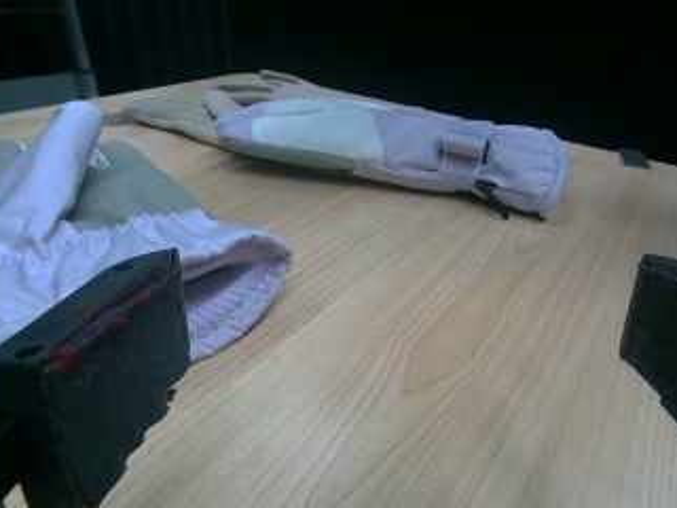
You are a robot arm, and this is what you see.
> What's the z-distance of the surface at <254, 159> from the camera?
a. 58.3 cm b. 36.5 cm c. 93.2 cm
b. 36.5 cm
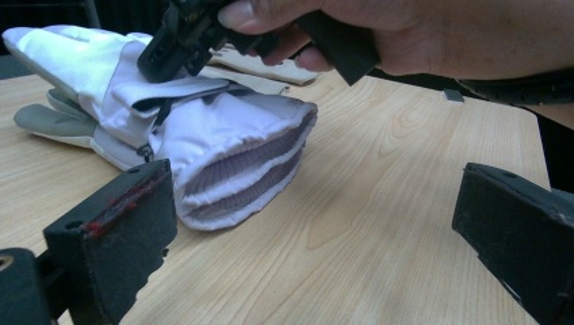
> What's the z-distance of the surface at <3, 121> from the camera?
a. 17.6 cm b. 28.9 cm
b. 28.9 cm
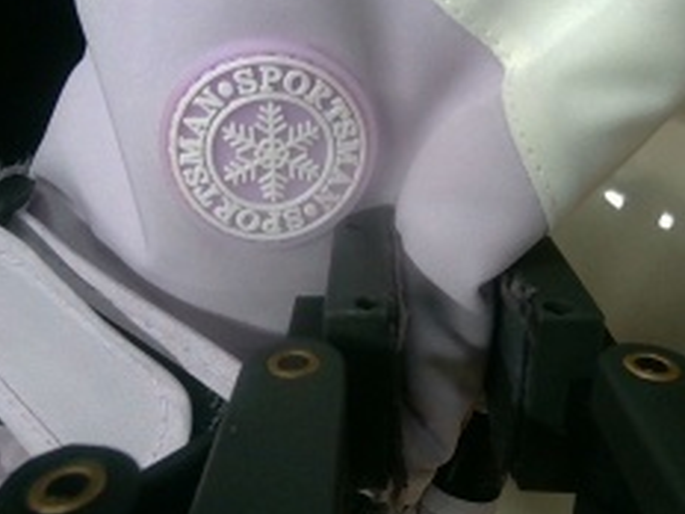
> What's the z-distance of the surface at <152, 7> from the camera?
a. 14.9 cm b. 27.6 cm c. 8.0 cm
c. 8.0 cm
